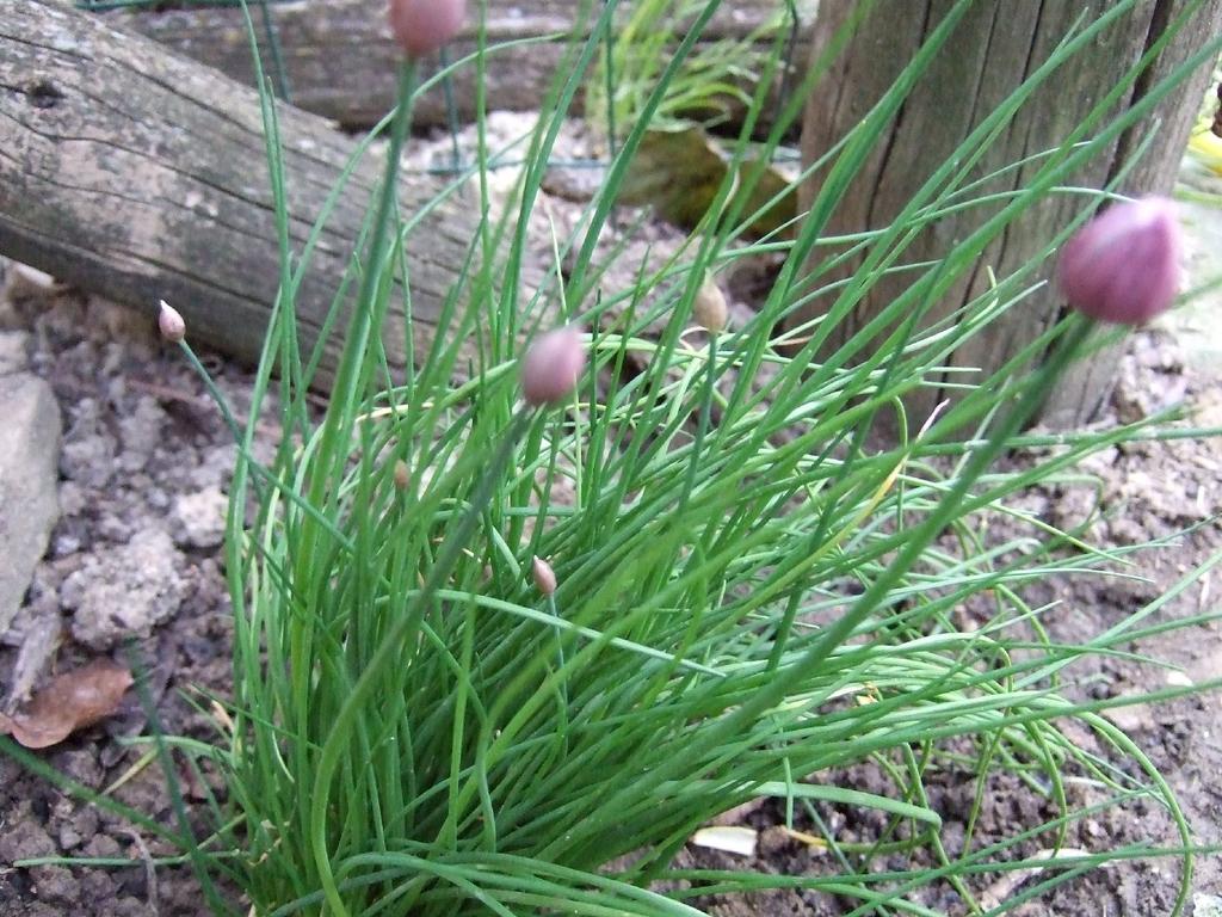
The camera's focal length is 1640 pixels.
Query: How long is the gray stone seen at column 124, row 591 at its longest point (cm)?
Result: About 3.7 cm, I think.
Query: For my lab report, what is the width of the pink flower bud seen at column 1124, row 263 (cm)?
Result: 1.7 cm or so.
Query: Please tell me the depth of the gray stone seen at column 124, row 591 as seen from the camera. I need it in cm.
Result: Maybe 46.2 cm.
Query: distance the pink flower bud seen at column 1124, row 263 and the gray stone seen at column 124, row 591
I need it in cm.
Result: My estimate is 31.8 cm.
